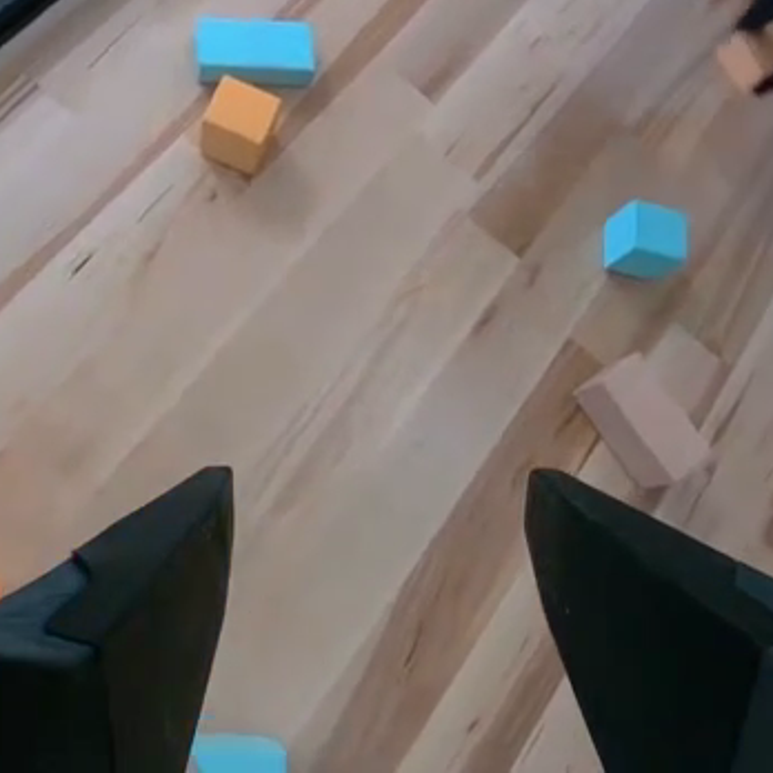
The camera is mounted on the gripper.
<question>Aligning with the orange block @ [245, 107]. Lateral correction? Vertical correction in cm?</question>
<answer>5.1 to the left; 6.1 up</answer>
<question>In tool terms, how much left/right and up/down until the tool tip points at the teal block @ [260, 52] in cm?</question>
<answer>4.6 to the left; 8.8 up</answer>
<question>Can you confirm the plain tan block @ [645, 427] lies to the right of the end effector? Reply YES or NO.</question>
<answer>YES</answer>
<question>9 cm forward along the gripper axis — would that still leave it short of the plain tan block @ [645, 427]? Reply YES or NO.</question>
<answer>YES</answer>
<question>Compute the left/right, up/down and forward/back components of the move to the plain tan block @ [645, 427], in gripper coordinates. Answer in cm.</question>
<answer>14.5 to the right; 8.7 down; 22.7 forward</answer>
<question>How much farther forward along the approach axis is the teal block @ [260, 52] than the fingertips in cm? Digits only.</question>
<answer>31.3</answer>
